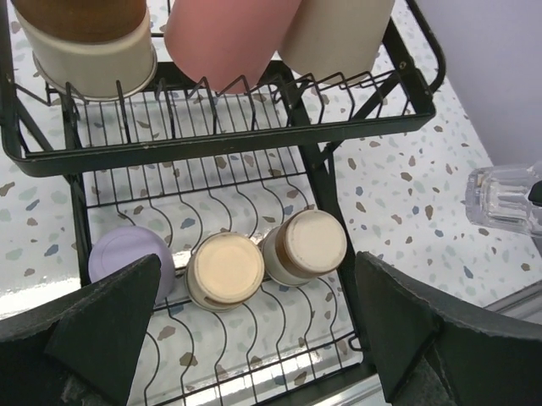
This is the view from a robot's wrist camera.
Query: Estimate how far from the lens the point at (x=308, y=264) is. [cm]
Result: 31.9 centimeters
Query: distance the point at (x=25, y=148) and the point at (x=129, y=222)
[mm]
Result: 251 millimeters
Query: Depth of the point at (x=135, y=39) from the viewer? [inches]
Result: 7.7 inches
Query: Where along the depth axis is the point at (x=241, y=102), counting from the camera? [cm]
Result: 49.4 centimeters
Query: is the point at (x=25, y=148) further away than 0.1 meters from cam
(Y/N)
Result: Y
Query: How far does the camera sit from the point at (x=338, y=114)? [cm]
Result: 53.9 centimeters
